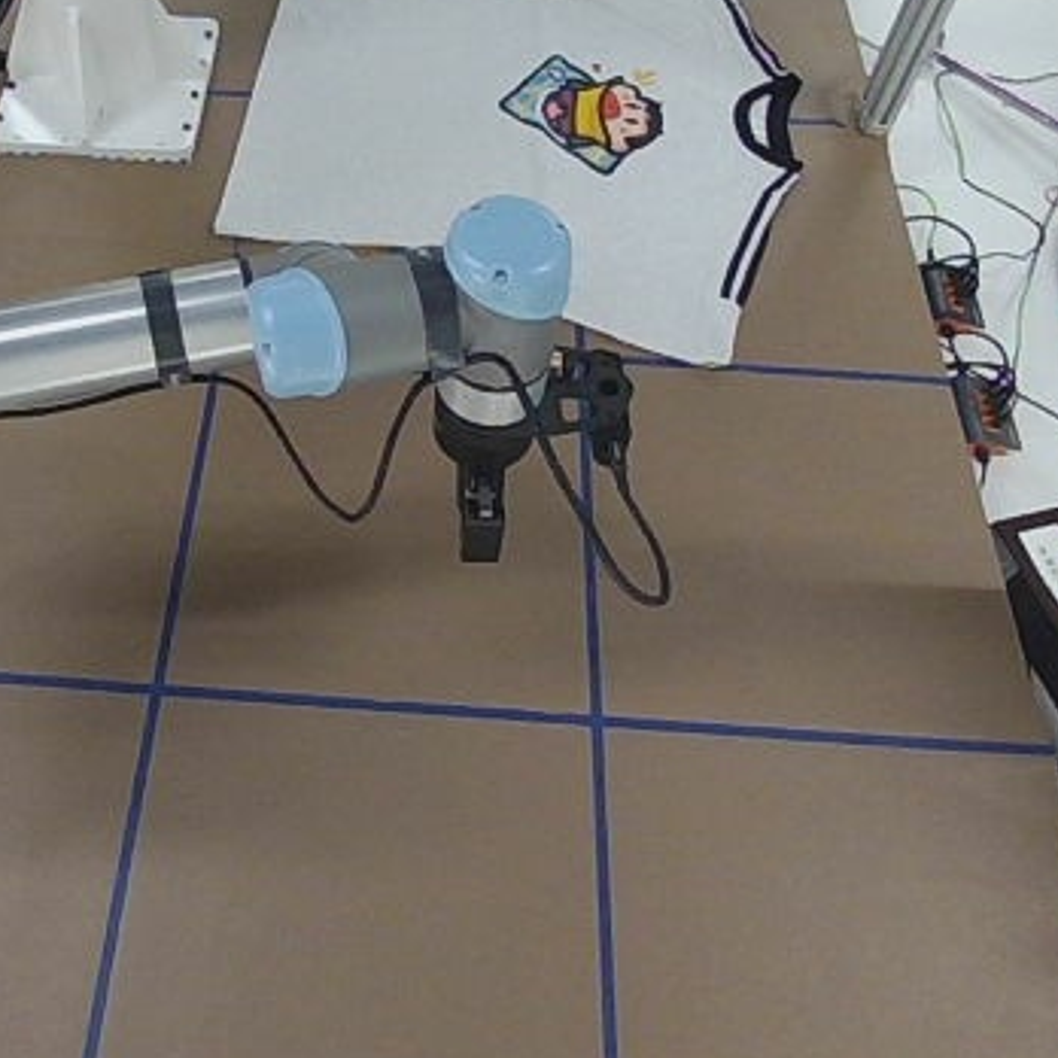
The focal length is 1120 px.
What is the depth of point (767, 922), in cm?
91.2
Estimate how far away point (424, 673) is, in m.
1.03
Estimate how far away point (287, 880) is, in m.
0.93
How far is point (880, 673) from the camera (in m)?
1.03
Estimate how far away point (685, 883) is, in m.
0.93
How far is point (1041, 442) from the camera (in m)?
1.30
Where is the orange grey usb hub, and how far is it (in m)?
(953, 293), 1.381 m
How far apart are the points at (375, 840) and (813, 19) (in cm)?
125.0
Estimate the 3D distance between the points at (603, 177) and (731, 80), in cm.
26.5
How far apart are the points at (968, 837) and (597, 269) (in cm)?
67.0
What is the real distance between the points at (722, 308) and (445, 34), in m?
0.57
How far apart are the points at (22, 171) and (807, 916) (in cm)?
116.0
